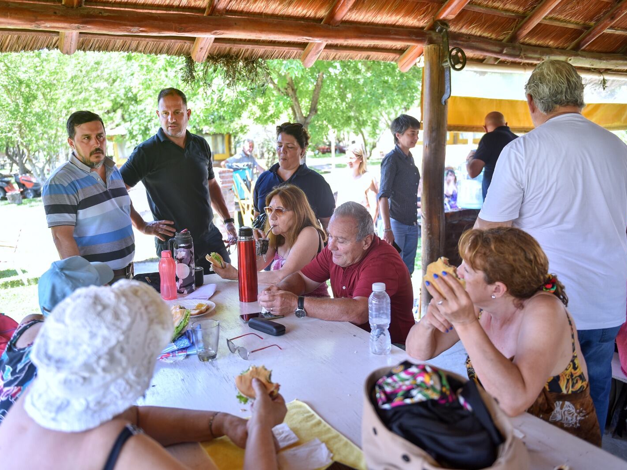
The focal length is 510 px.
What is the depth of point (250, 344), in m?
2.070
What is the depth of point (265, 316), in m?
2.514
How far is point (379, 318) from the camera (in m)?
2.229
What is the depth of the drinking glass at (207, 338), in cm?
202.3
